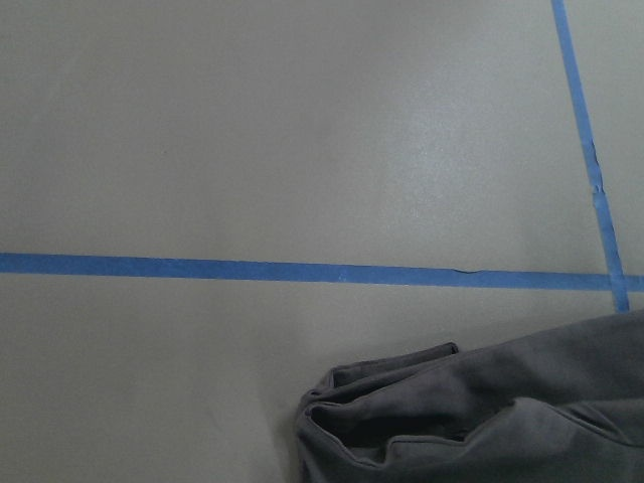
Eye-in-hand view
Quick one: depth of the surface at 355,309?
25.0 centimeters.
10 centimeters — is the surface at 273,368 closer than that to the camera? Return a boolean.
False
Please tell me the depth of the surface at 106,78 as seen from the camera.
26.8 centimeters.
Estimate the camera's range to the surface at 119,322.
23.0 centimeters.
